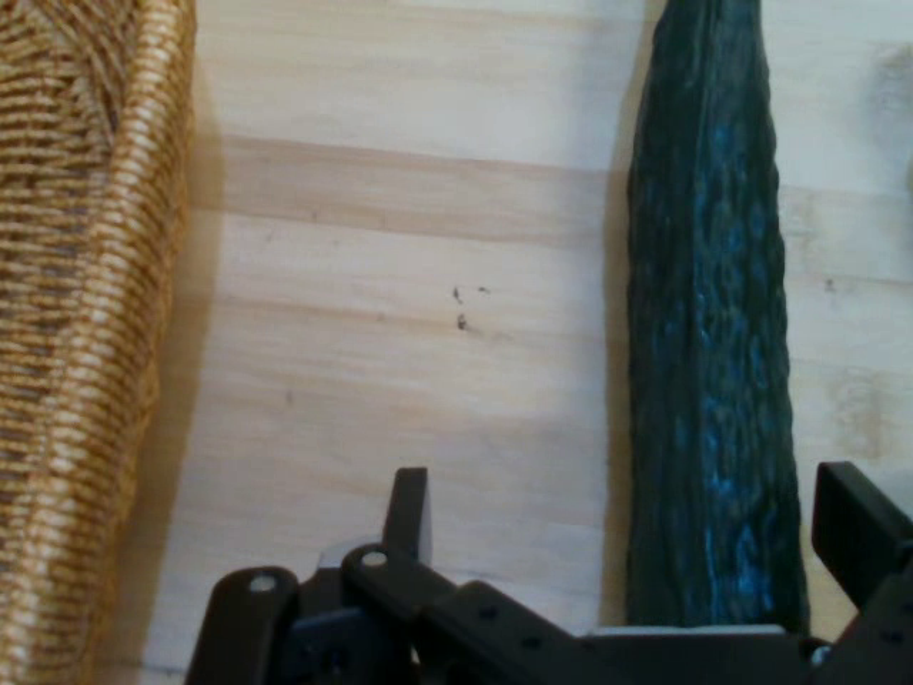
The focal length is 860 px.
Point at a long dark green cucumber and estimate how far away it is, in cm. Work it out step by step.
Location: (715, 557)
Edges: (629, 316), (785, 316)
Apparent span = 785 - 629 = 156 px
Actual span ≈ 3.5 cm
Depth = focal length × actual span / apparent span = 860 × 3.5 / 156 = 19.3 cm
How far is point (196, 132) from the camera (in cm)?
25.8
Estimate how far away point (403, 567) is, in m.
0.13
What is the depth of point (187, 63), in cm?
18.1
